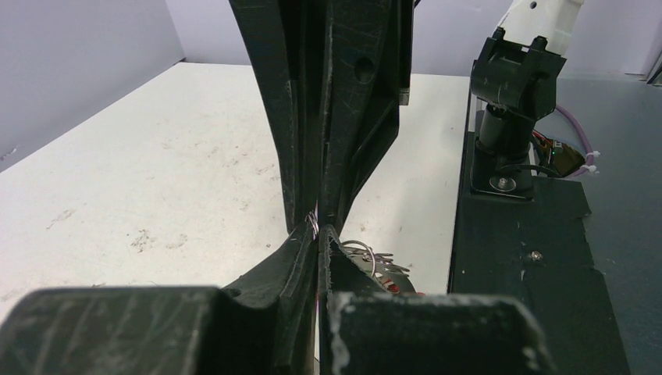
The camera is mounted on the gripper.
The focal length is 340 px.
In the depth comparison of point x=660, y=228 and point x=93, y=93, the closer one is point x=660, y=228.
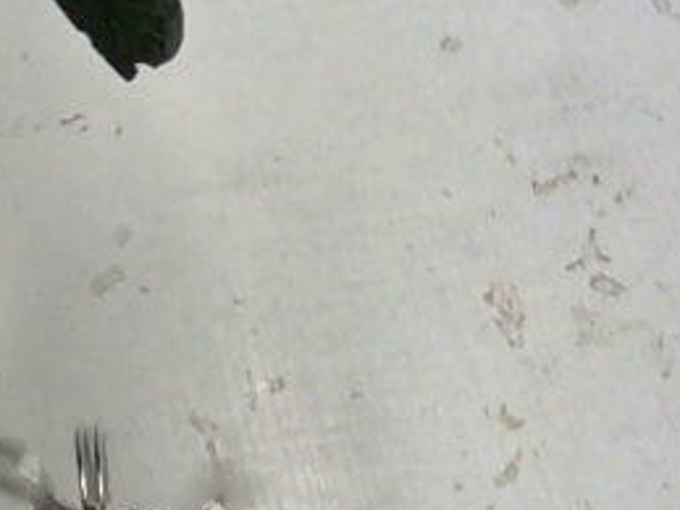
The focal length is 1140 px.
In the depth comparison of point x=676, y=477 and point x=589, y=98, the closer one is point x=676, y=477.
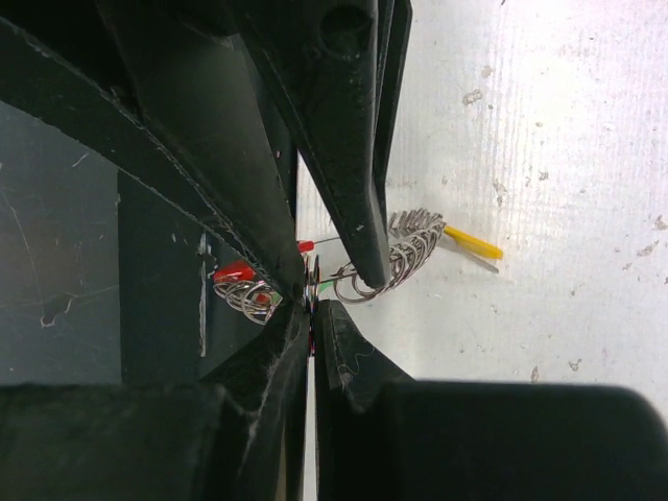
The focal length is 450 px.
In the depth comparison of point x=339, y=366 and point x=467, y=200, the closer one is point x=339, y=366.
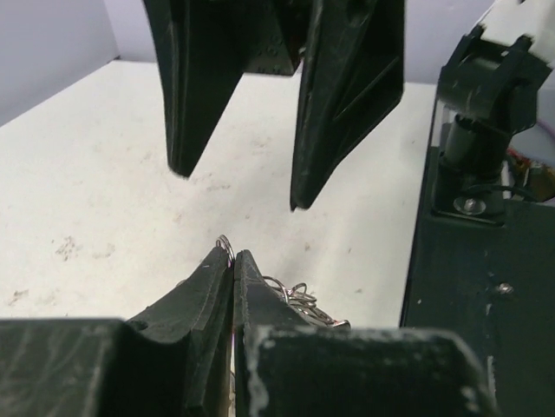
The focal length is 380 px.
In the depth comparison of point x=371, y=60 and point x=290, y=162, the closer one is point x=371, y=60.
